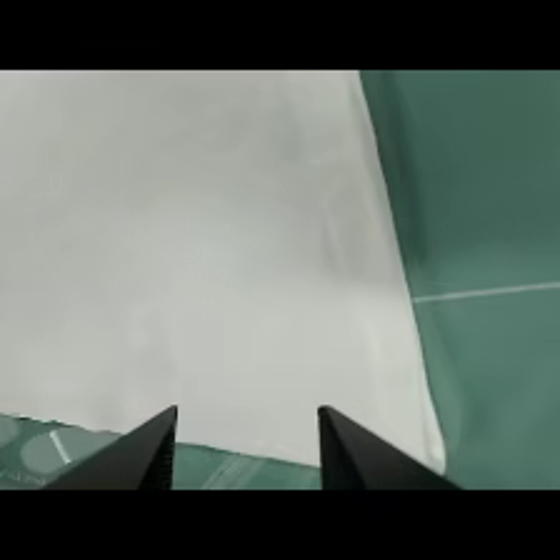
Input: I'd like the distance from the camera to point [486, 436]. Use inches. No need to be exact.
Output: 8 in
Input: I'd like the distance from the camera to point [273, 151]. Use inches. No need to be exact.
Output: 8 in
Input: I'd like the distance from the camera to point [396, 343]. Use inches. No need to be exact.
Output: 8 in
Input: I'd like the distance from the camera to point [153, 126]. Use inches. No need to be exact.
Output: 9 in
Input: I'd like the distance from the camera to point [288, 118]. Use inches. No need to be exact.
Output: 7 in
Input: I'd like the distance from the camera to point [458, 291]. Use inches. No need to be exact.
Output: 7 in
